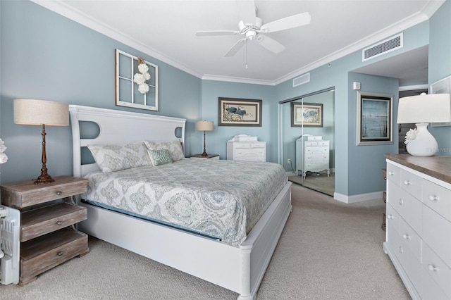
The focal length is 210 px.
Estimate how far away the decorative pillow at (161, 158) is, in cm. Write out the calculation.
Endpoints: (149, 157), (171, 157)
True span ≈ 32.3 cm
Span in pixels = 171 - 149 = 22 px
Distance = focal length · true span / span in pixels = 210 · 32.3 / 22 = 308.3 cm
